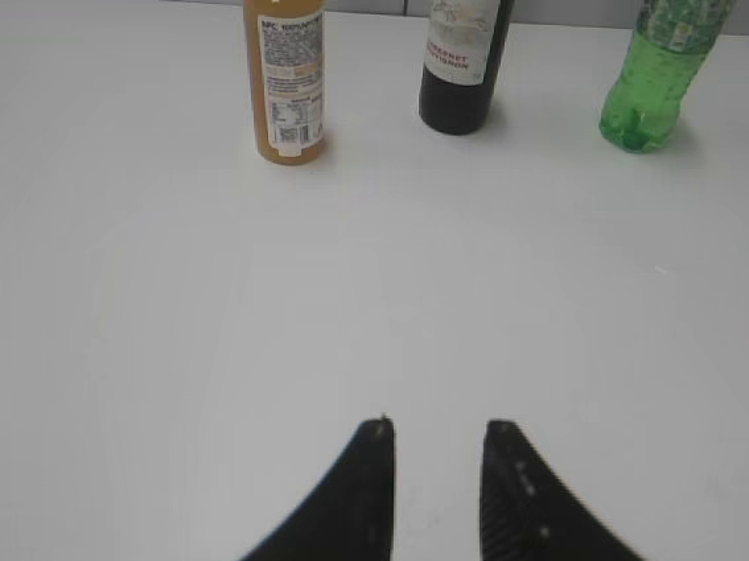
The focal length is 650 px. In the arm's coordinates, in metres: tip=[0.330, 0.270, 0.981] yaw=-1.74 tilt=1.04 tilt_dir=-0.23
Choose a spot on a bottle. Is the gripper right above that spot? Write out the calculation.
Bottle: pixel (677, 32)
Spot straight below the gripper: below the picture
Error right in the picture ≈ 0.190 m
Error up in the picture ≈ 0.391 m
Picture right, in the arm's axes = (cos(yaw), sin(yaw)) = (cos(-1.74), sin(-1.74)) = (-0.168, -0.986)
Picture up, in the arm's axes = (-sin(yaw), cos(yaw)) = (0.986, -0.168)
Move = error right × picture right + error up × picture up = 0.190 × (-0.168, -0.986) + 0.391 × (0.986, -0.168) = (0.354, -0.253) m
New position = tip + move = (0.330, 0.270) + (0.354, -0.253) = (0.684, 0.017) m
Length of the move = √(0.354² + (-0.253)²) = 0.435 m
Lined up (within 0.02 m)? 0.435 ≥ 0.02, so no
